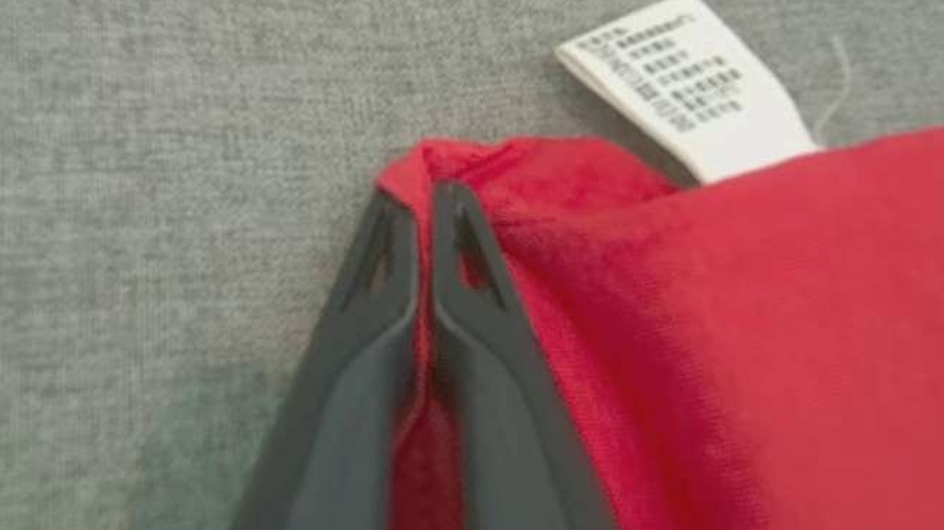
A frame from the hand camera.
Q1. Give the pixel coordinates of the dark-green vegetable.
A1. dark-green vegetable not found

